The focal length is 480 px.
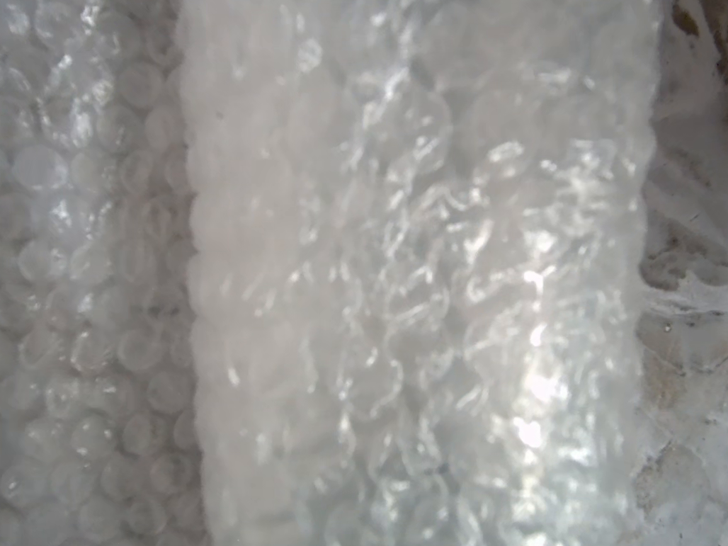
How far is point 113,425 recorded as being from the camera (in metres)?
0.120

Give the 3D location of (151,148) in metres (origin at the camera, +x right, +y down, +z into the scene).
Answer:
(-0.049, -0.027, 0.117)

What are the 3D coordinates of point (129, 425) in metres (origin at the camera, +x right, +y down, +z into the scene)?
(-0.056, 0.035, 0.120)

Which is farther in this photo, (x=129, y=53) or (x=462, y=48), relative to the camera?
(x=129, y=53)

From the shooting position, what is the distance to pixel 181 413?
0.121 meters

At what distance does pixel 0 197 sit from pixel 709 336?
0.188m

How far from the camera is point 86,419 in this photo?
0.119m

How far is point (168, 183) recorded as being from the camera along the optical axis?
118 millimetres

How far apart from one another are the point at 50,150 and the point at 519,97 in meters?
0.108

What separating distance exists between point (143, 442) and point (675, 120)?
0.162 meters

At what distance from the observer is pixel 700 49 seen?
0.128 m

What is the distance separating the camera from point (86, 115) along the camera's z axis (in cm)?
11.6

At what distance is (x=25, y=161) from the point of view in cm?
11.5

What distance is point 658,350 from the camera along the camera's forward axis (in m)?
0.132

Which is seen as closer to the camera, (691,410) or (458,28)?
(458,28)

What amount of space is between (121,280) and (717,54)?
16.8 centimetres

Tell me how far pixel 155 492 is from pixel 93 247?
58mm

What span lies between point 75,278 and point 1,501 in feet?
0.171

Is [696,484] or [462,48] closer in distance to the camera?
[462,48]

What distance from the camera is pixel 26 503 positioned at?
119mm

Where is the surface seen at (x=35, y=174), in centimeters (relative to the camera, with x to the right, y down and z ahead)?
(-7.4, -2.1, 11.5)
